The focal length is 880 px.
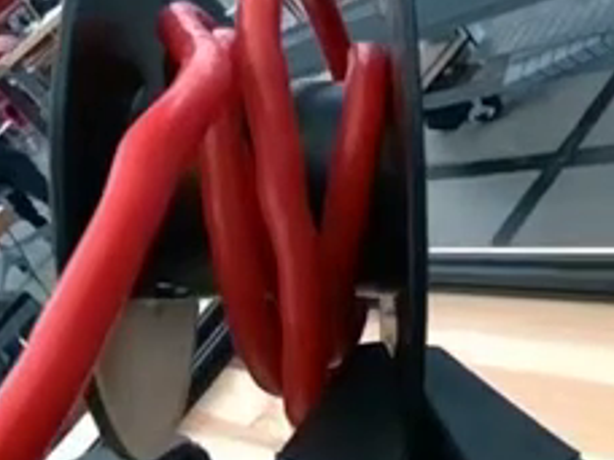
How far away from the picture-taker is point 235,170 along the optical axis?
0.11 meters

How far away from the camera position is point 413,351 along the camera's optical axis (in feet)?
0.32

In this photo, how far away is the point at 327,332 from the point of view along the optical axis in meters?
0.11

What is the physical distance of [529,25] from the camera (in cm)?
168.4

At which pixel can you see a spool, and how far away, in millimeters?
[241,192], 108 millimeters

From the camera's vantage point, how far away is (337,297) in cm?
10.7

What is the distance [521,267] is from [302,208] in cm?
46.0

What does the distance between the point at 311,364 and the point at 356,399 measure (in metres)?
0.02

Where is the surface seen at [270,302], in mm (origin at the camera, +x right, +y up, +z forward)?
(-5, -9, 108)

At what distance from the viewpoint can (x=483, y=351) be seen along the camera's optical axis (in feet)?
1.74

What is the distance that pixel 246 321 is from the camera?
0.11m

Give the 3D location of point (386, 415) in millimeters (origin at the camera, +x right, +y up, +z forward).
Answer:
(8, -18, 85)

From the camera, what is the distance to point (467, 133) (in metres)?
2.64
